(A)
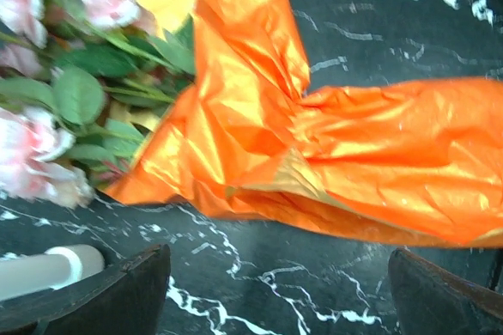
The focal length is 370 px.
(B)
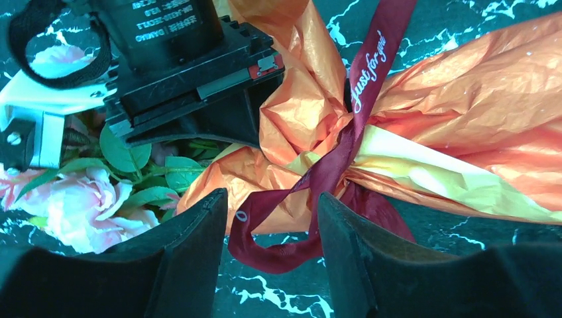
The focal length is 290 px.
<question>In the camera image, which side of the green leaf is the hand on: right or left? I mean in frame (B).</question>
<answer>right</answer>
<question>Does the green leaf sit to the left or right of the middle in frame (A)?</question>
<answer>left</answer>
